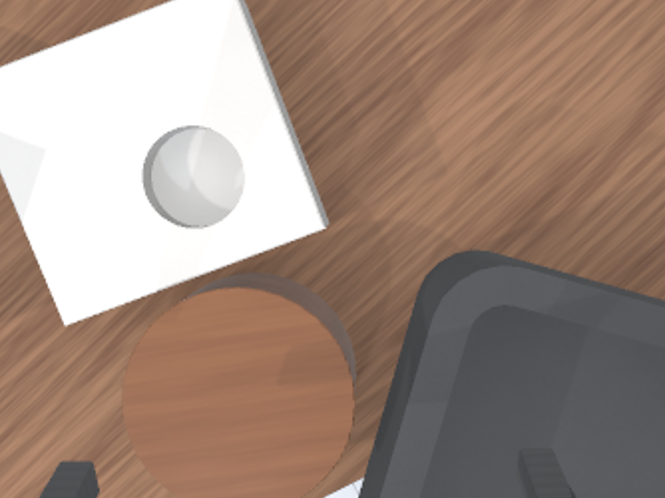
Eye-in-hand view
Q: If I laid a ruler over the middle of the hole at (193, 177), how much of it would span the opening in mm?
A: 25
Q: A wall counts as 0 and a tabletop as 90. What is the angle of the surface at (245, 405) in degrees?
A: 90
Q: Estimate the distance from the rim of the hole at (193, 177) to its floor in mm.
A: 7
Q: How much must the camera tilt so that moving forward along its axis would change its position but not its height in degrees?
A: 84
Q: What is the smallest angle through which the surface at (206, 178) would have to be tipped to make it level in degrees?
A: 0
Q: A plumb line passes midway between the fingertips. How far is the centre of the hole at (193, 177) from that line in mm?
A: 65
